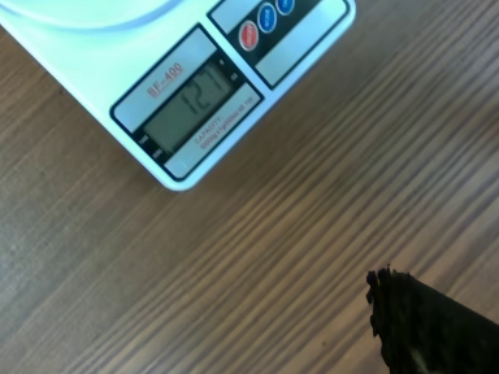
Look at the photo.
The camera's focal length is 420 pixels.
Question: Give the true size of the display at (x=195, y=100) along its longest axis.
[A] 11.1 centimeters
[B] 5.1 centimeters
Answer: B

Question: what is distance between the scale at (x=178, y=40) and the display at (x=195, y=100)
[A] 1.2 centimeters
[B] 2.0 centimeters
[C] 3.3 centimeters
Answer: C

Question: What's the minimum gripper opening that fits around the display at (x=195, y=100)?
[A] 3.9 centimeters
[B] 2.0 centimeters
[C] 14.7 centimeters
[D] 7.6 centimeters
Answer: B

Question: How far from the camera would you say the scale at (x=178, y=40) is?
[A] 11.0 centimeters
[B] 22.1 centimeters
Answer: B

